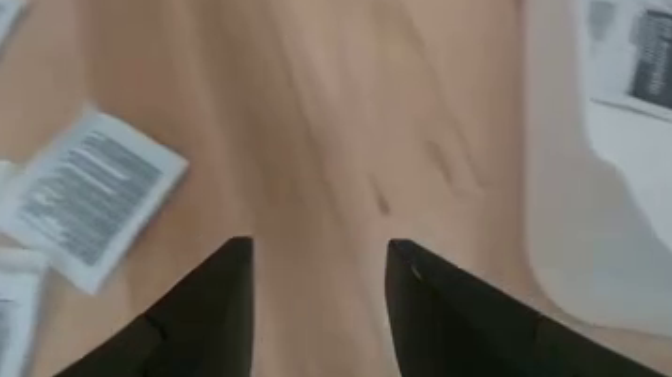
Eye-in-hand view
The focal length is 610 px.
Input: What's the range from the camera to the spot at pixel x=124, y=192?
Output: 0.211 m
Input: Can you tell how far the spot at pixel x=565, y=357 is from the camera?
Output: 0.068 m
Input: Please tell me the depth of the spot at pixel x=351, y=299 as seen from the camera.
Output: 0.207 m
